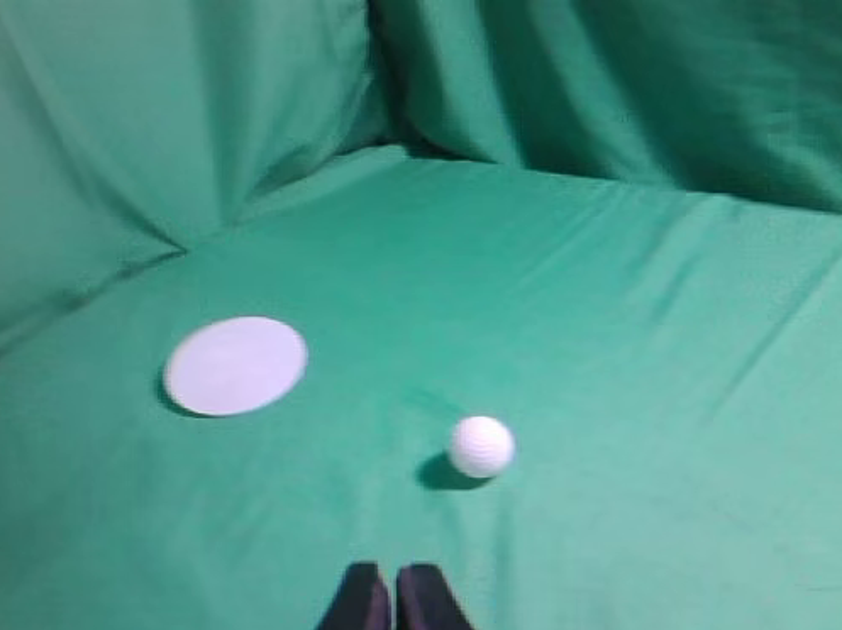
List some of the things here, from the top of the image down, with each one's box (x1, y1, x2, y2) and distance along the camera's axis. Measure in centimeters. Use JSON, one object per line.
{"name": "white plate", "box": [164, 317, 308, 417], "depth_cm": 71.1}
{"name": "white ball", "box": [447, 417, 515, 479], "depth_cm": 52.4}

